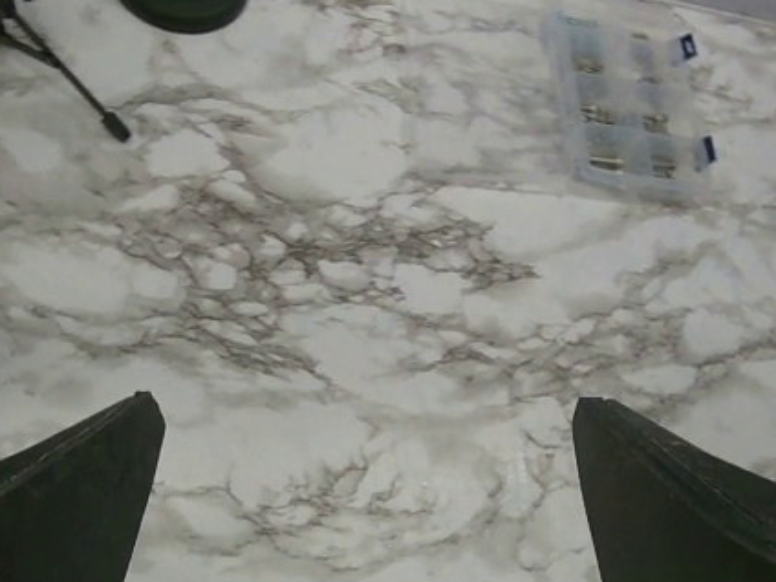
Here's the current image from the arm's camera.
the marble left or right of hand: left
fingertip plane to the marble: 9.7 inches
